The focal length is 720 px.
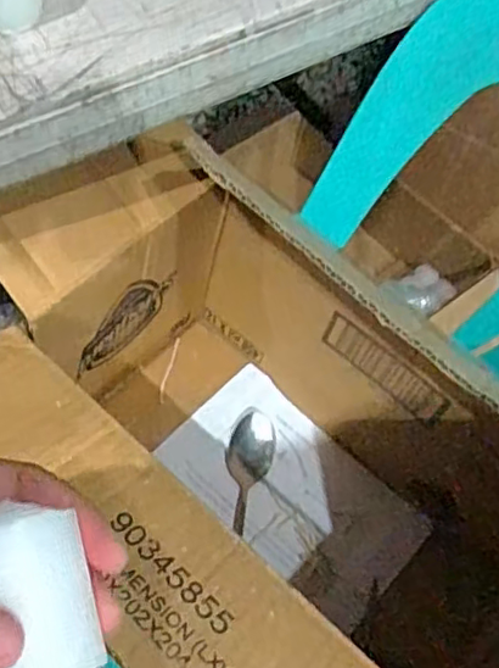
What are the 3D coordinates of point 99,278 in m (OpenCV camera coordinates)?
(-0.101, -0.036, 0.475)

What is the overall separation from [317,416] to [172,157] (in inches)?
10.42

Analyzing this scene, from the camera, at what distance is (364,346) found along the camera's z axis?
56.6 cm

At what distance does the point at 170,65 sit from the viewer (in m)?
0.407

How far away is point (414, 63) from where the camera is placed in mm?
530

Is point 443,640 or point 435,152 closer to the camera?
point 443,640

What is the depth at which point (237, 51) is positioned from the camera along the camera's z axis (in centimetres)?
43.3

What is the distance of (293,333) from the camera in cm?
62.4

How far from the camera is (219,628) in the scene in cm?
34.7

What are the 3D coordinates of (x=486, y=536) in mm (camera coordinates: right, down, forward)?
(177, 155, 562)

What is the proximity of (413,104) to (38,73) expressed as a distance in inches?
11.21

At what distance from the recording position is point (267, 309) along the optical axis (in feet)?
2.052

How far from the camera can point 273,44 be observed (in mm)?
447

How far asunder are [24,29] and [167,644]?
33.0 cm

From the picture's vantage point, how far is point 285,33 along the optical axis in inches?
17.63

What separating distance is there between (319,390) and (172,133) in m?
0.253

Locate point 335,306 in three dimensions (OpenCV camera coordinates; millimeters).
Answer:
(63, -19, 560)

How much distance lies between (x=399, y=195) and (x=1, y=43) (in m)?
0.916

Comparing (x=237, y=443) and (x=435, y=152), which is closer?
(x=237, y=443)

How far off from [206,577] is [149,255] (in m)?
0.247

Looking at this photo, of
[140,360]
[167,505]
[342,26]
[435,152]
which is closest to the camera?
[167,505]

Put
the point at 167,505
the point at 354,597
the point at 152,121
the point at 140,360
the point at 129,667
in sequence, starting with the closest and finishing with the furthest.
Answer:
the point at 129,667 < the point at 167,505 < the point at 152,121 < the point at 354,597 < the point at 140,360
